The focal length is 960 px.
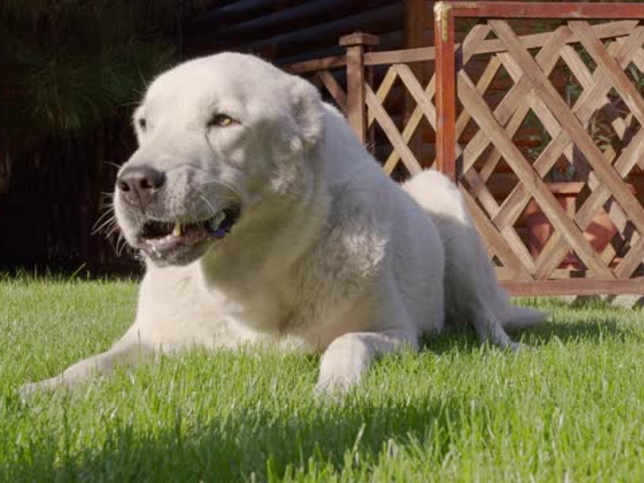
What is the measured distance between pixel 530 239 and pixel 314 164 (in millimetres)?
3774

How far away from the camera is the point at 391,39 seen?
25.8 ft

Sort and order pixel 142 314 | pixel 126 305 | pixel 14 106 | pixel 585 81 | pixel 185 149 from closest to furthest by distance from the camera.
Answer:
pixel 185 149 → pixel 142 314 → pixel 126 305 → pixel 585 81 → pixel 14 106

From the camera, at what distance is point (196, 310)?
2824mm

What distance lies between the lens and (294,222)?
2.74m

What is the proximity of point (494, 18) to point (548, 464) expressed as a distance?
13.2 feet

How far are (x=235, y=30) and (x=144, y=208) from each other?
7.30m

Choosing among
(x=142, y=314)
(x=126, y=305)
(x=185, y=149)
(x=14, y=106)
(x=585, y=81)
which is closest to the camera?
(x=185, y=149)

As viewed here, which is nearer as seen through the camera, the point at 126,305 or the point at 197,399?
the point at 197,399

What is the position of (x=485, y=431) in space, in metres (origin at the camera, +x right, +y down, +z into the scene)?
(0.31, 0.36, 1.85)

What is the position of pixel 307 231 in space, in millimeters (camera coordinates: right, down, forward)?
(-41, -29, 2765)

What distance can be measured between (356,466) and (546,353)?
1.49 m

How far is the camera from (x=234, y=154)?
2.57 m

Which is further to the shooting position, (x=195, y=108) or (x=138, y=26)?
(x=138, y=26)

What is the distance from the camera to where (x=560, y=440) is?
1741 millimetres

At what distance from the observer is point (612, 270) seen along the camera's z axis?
5511 millimetres

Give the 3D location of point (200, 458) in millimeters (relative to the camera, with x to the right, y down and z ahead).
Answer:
(-202, 360, 1595)

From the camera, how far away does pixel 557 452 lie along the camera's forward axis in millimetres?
1672

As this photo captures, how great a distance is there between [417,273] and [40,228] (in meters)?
6.88

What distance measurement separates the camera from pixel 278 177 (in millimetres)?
2688

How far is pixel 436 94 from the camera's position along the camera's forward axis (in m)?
5.33

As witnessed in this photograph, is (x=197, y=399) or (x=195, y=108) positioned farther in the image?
(x=195, y=108)

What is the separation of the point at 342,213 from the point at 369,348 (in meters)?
0.43
